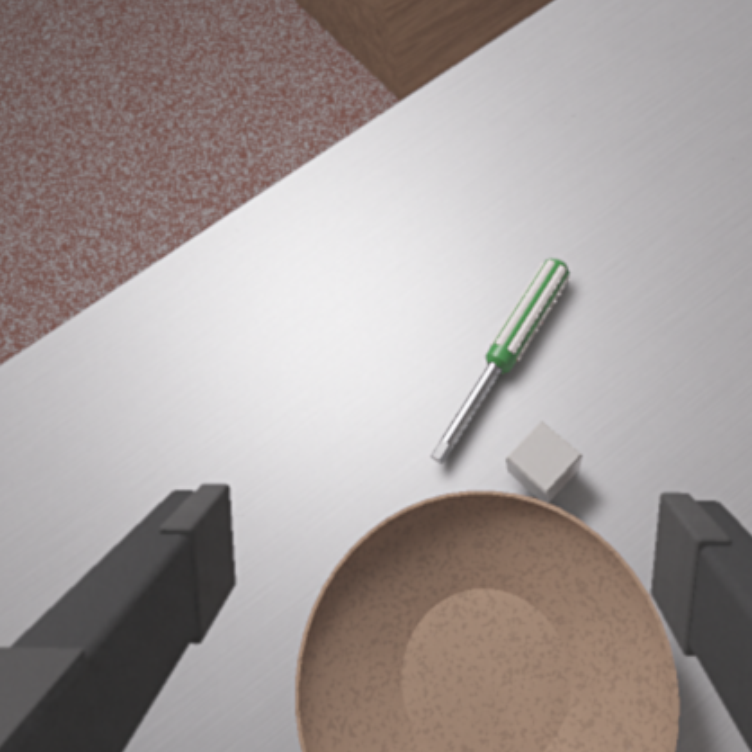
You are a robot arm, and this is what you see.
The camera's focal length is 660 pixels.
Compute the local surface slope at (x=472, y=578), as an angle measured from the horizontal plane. 33 degrees.
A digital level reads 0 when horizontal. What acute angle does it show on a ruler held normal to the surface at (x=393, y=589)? 52 degrees.
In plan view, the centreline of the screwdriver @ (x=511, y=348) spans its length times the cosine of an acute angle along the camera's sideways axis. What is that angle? 56 degrees.
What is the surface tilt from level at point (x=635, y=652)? 44 degrees.
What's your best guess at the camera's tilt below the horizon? 63 degrees.
